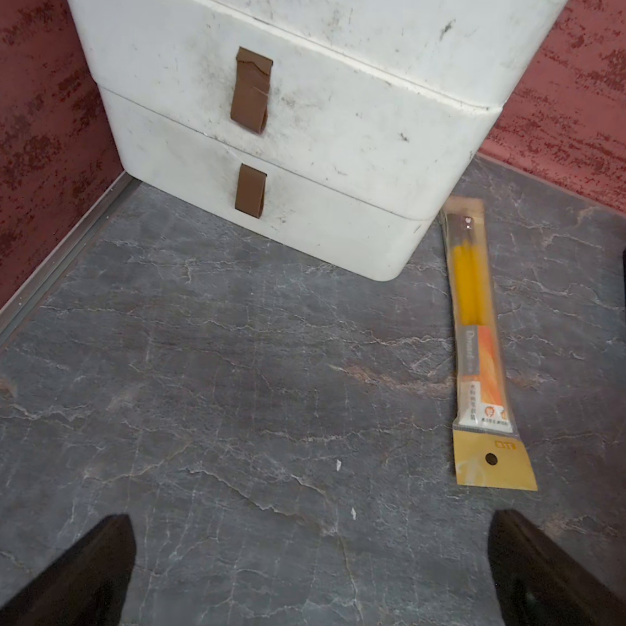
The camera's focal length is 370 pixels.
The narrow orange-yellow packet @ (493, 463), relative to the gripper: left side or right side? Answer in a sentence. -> Relative to the gripper, the narrow orange-yellow packet @ (493, 463) is on the right.
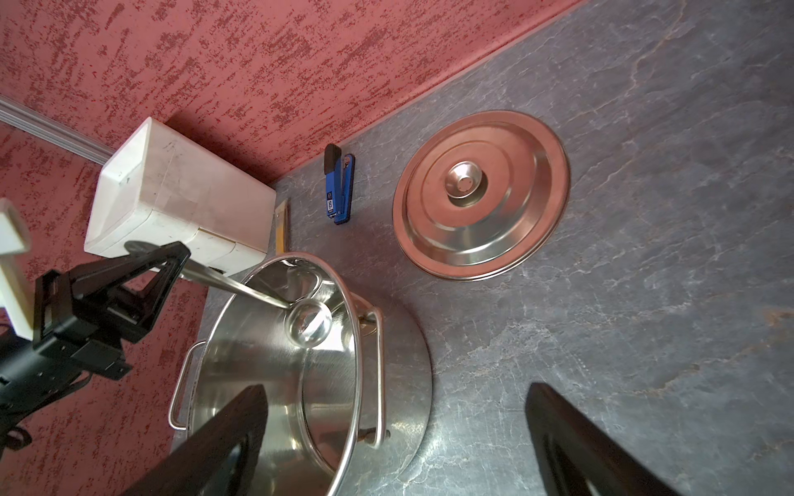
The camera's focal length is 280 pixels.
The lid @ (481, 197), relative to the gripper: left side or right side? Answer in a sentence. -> Relative to the gripper, the lid @ (481, 197) is on the right.
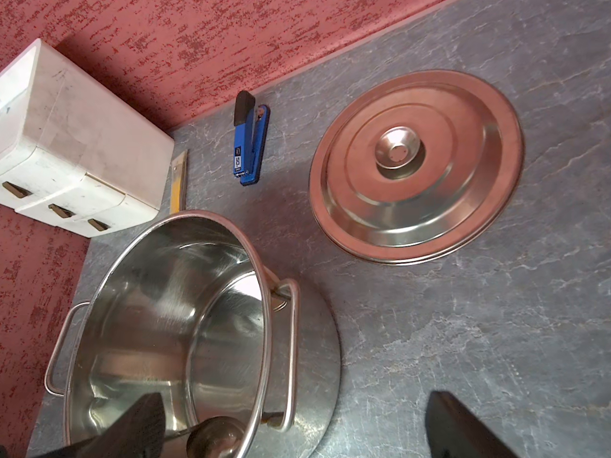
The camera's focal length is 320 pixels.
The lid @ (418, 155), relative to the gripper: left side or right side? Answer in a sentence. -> Relative to the gripper, the lid @ (418, 155) is on the right.
